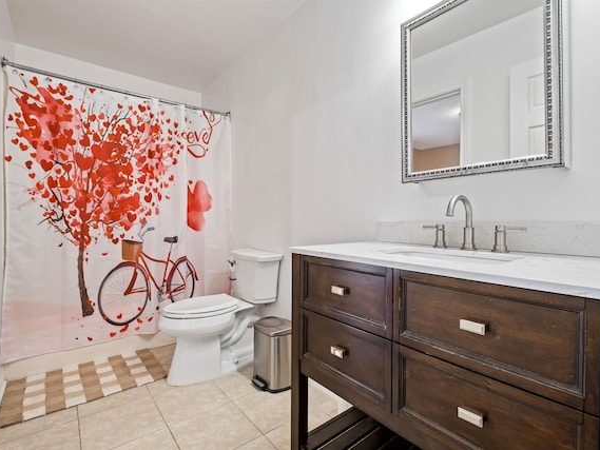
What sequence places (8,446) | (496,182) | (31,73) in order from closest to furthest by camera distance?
(496,182) < (8,446) < (31,73)

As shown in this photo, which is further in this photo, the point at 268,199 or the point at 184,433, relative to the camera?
the point at 268,199

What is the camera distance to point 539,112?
1.09m

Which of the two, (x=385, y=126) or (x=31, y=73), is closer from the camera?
(x=385, y=126)

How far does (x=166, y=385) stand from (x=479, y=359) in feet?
6.43

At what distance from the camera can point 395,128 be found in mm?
1571

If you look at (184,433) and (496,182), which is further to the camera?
(184,433)

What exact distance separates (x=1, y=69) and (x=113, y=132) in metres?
0.67

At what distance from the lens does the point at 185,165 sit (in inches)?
107

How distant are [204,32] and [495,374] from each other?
2.73 metres

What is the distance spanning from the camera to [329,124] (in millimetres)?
1932

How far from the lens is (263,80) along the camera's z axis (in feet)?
8.28

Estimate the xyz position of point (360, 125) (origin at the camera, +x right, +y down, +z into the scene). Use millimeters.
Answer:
(330, -543, 1743)

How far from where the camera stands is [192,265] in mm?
2766

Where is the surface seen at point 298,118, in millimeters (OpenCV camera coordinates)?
(-6, -723, 2168)

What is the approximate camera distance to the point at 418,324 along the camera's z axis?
890mm

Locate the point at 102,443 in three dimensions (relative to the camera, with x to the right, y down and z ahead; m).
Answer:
(-0.94, 1.04, 1.54)

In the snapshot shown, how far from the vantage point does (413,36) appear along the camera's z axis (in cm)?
145

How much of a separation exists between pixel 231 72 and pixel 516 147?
254cm

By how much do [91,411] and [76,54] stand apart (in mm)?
2759

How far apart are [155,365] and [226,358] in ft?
1.85

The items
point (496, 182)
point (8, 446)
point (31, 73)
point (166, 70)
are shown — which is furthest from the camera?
point (166, 70)

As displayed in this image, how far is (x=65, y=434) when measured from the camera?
1.61 metres
